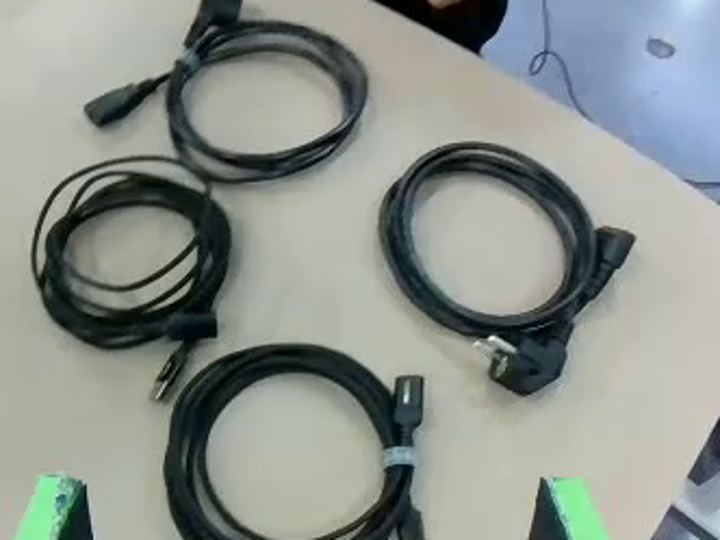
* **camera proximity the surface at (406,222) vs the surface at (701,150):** surface at (406,222)
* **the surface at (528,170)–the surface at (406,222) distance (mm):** 106
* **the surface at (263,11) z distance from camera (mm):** 660
